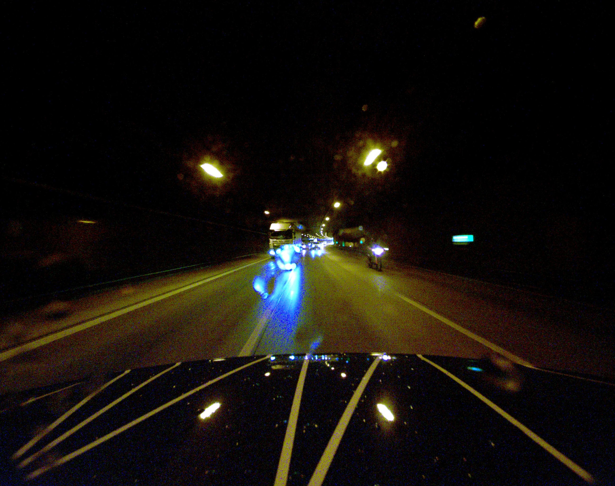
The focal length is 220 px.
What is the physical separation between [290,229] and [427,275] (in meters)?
14.9

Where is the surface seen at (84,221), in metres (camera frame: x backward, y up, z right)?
(-8.25, 0.90, -8.55)

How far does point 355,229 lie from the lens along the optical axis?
3519 centimetres

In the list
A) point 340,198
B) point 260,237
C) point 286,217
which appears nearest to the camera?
point 340,198

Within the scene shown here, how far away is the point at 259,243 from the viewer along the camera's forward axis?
35942 mm

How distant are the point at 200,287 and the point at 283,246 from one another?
13628mm

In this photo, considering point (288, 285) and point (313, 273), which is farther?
point (313, 273)

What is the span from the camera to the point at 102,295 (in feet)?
25.1

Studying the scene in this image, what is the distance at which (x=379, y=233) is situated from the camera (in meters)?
23.0

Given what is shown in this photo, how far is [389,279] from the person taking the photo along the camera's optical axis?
9161mm

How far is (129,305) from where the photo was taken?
6.41 m

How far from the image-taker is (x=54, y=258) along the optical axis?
716cm

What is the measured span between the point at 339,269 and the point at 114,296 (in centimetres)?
1022

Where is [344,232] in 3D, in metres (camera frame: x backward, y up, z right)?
(-48.17, 2.94, 8.05)

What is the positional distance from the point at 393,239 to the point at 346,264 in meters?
6.64

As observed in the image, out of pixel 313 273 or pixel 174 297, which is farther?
pixel 313 273

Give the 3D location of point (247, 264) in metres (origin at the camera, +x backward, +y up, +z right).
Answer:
(-18.05, -1.61, -5.12)

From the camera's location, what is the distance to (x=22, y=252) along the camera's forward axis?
20.9ft

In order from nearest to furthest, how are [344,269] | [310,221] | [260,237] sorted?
1. [344,269]
2. [310,221]
3. [260,237]

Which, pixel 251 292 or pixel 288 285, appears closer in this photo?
pixel 251 292

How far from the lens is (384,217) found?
69.3 ft

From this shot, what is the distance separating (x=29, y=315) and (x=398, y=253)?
19849 millimetres

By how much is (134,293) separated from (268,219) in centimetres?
2063
